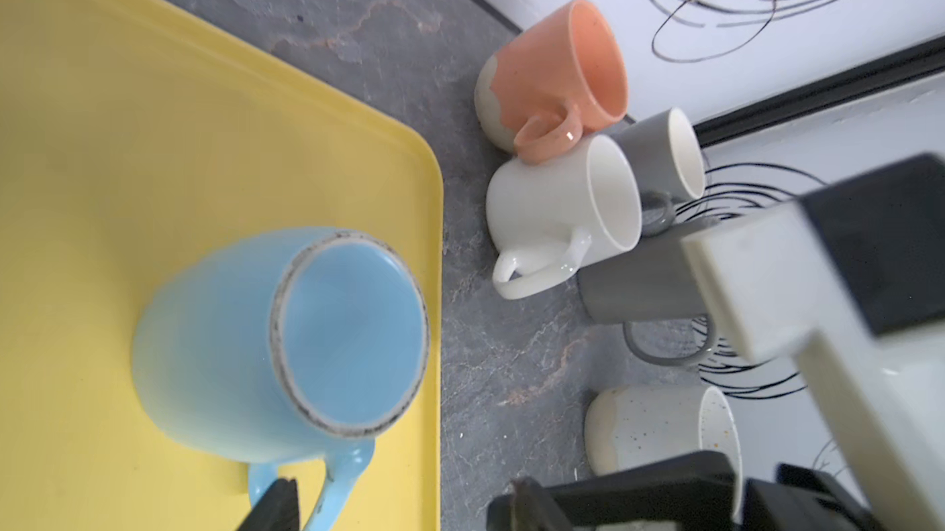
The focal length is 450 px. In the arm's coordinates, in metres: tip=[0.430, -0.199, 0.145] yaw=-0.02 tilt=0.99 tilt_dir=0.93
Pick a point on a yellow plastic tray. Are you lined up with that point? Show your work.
Yellow plastic tray: at (55, 140)
Going straight down, the gripper lands at: (282, 468)
Error right in the image ~ -0.065 m
Error up in the image ~ 0.111 m
Image right, in the arm's axes = (cos(yaw), sin(yaw)) = (cos(-0.02), sin(-0.02)) = (1.000, -0.020)
Image up, in the arm's axes = (-sin(yaw), cos(yaw)) = (0.020, 1.000)
Move = error right * image right + error up * image up = -0.065 * (1.000, -0.020) + 0.111 * (0.020, 1.000) = (-0.063, 0.112) m
Target = tip + move = (0.430, -0.199) + (-0.063, 0.112) = (0.367, -0.087) m
Length of the move = sqrt((-0.063)**2 + 0.112**2) = 0.129 m
Lined up (within 0.02 m)? 0.129 >= 0.02, so no
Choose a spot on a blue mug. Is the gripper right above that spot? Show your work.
Blue mug: at (265, 408)
Going straight down, the gripper lands at: (282, 468)
Error right in the image ~ -0.012 m
Error up in the image ~ 0.017 m
Image right, in the arm's axes = (cos(yaw), sin(yaw)) = (cos(-0.02), sin(-0.02)) = (1.000, -0.020)
Image up, in the arm's axes = (-sin(yaw), cos(yaw)) = (0.020, 1.000)
Move = error right * image right + error up * image up = -0.012 * (1.000, -0.020) + 0.017 * (0.020, 1.000) = (-0.012, 0.017) m
Target = tip + move = (0.430, -0.199) + (-0.012, 0.017) = (0.418, -0.182) m
Length of the move = sqrt((-0.012)**2 + 0.017**2) = 0.021 m
Lined up (within 0.02 m)? 0.021 >= 0.02, so no
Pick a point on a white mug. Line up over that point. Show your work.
White mug: at (565, 215)
Going straight down, the gripper lands at: (282, 468)
Error right in the image ~ 0.206 m
Error up in the image ~ 0.124 m
Image right, in the arm's axes = (cos(yaw), sin(yaw)) = (cos(-0.02), sin(-0.02)) = (1.000, -0.020)
Image up, in the arm's axes = (-sin(yaw), cos(yaw)) = (0.020, 1.000)
Move = error right * image right + error up * image up = 0.206 * (1.000, -0.020) + 0.124 * (0.020, 1.000) = (0.208, 0.120) m
Target = tip + move = (0.430, -0.199) + (0.208, 0.120) = (0.638, -0.079) m
Length of the move = sqrt(0.208**2 + 0.120**2) = 0.240 m
Lined up to begin with (within 0.02 m)? 0.240 >= 0.02, so no
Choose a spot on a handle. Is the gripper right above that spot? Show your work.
Handle: at (515, 288)
Going straight down, the gripper lands at: (282, 468)
Error right in the image ~ 0.191 m
Error up in the image ~ 0.080 m
Image right, in the arm's axes = (cos(yaw), sin(yaw)) = (cos(-0.02), sin(-0.02)) = (1.000, -0.020)
Image up, in the arm's axes = (-sin(yaw), cos(yaw)) = (0.020, 1.000)
Move = error right * image right + error up * image up = 0.191 * (1.000, -0.020) + 0.080 * (0.020, 1.000) = (0.193, 0.076) m
Target = tip + move = (0.430, -0.199) + (0.193, 0.076) = (0.623, -0.123) m
Length of the move = sqrt(0.193**2 + 0.076**2) = 0.207 m
Lined up (within 0.02 m)? 0.207 >= 0.02, so no
